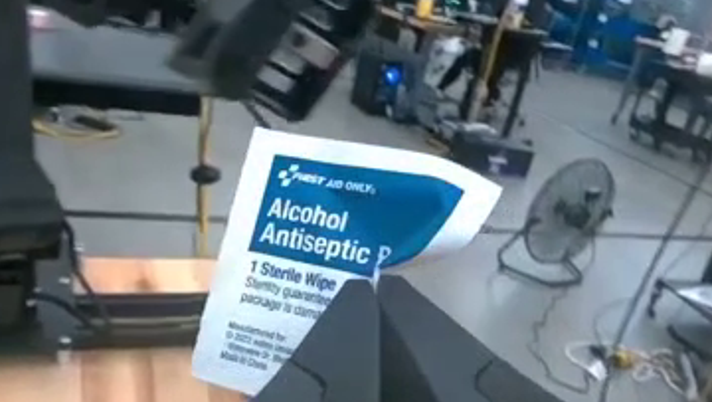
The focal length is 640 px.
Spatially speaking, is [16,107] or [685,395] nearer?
[16,107]

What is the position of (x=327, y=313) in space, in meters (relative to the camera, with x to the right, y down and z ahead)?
(-0.004, 0.016, 0.089)

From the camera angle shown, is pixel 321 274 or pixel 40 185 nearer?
pixel 321 274

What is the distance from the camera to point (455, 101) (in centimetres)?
507.9

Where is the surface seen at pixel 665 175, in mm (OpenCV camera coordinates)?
(2377, -199, 5090)

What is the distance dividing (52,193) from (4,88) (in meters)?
0.098

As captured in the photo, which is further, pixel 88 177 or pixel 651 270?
pixel 651 270

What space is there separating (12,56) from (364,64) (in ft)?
15.902

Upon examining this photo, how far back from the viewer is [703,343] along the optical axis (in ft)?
8.776

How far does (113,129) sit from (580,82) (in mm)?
3847

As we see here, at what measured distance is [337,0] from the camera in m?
0.236

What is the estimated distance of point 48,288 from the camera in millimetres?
599

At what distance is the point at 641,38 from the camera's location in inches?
202.54

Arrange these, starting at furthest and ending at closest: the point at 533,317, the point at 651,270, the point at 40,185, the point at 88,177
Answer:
the point at 651,270
the point at 88,177
the point at 533,317
the point at 40,185

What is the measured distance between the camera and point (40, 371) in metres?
0.568

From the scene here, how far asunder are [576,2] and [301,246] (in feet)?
18.534

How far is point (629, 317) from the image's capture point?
2.878m

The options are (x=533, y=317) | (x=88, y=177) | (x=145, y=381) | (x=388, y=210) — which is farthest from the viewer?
(x=88, y=177)

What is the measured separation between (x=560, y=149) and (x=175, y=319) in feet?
15.230

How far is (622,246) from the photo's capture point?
3.702 m

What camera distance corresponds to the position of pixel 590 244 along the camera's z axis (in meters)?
3.511

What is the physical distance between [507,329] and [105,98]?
6.534 feet

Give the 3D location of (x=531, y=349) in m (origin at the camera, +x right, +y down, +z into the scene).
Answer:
(0.665, 0.569, 2.506)
